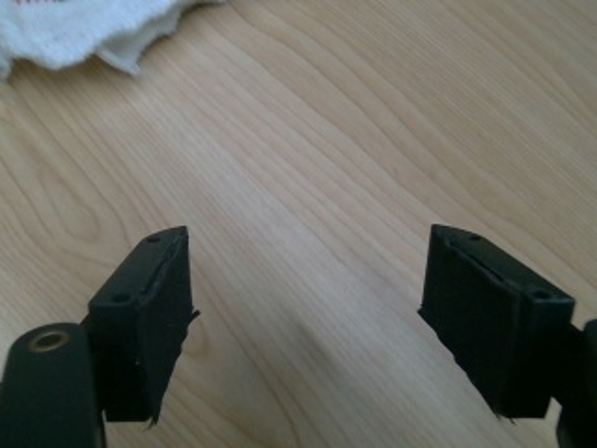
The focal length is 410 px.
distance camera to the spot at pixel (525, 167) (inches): 7.6
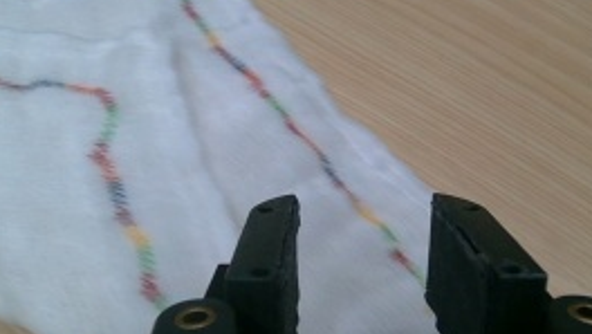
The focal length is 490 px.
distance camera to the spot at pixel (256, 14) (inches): 9.2
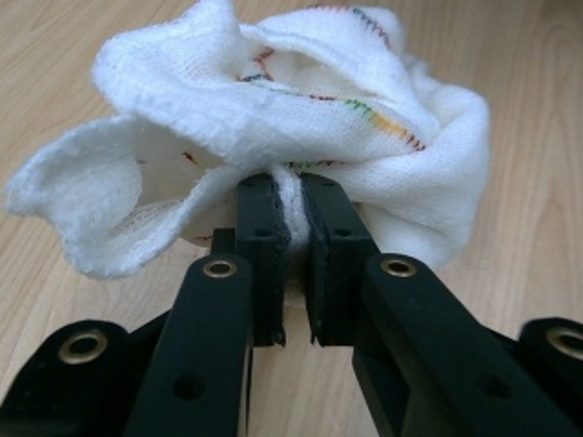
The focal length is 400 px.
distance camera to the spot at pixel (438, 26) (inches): 9.0
